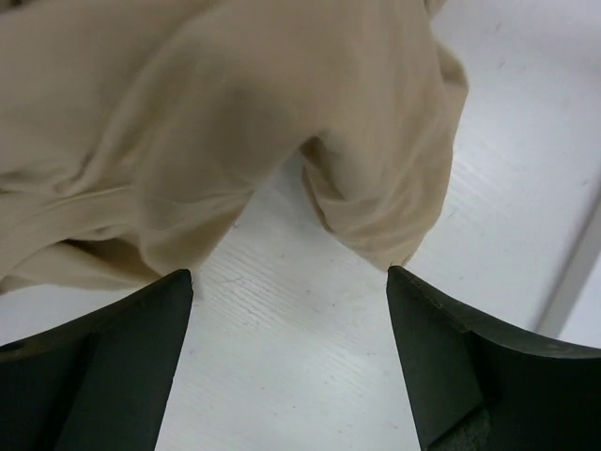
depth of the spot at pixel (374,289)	9.0 inches.
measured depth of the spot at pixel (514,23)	7.7 inches.
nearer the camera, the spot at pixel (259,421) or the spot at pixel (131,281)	The spot at pixel (131,281).
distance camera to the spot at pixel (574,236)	8.8 inches.
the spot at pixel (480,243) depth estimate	8.8 inches.
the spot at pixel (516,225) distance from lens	8.7 inches.
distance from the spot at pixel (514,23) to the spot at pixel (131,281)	10.0 inches.
